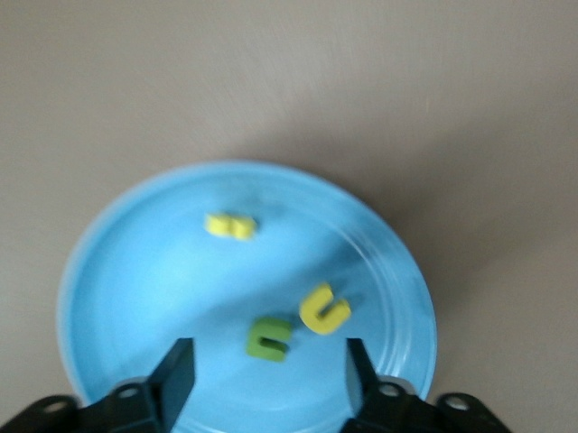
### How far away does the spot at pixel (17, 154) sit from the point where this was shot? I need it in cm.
19.4

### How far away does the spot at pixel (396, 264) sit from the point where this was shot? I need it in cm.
18.0

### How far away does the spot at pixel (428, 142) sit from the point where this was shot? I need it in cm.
18.1

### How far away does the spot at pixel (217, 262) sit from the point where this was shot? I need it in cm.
19.6

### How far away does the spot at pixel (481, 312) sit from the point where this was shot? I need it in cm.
20.2

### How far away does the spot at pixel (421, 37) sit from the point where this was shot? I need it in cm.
16.9

